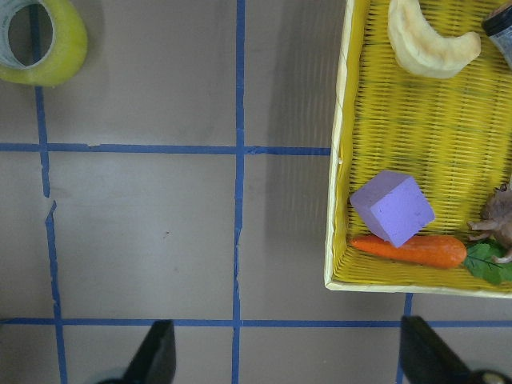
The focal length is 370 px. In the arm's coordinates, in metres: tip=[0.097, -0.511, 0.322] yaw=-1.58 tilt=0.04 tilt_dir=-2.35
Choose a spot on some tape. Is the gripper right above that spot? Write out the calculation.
Tape: pixel (62, 60)
Spot straight below the gripper: (261, 203)
Error right in the image ≈ -0.222 m
Error up in the image ≈ 0.179 m
Image right, in the arm's axes = (cos(yaw), sin(yaw)) = (cos(-1.58), sin(-1.58)) = (-0.009, -1.000)
Image up, in the arm's axes = (-sin(yaw), cos(yaw)) = (1.000, -0.009)
Move = error right × image right + error up × image up = -0.222 × (-0.009, -1.000) + 0.179 × (1.000, -0.009) = (0.181, 0.220) m
Goal = tip + move = (0.097, -0.511) + (0.181, 0.220) = (0.278, -0.291) m
Distance to move = √(0.181² + 0.220²) = 0.285 m
Lined up (within 0.02 m)? 0.285 ≥ 0.02, so no
